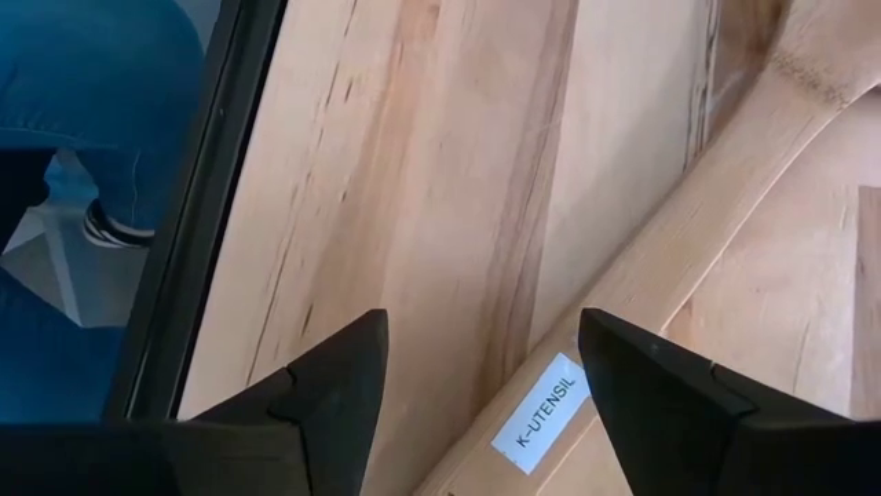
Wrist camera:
Input: Along the tool's pointing axis, how far past the tip is the labelled wooden handle located at column 661, row 288?
Output: 0.8 inches
Input: Must the jaws be moved left so they line up with the labelled wooden handle located at column 661, row 288?
Output: Nope
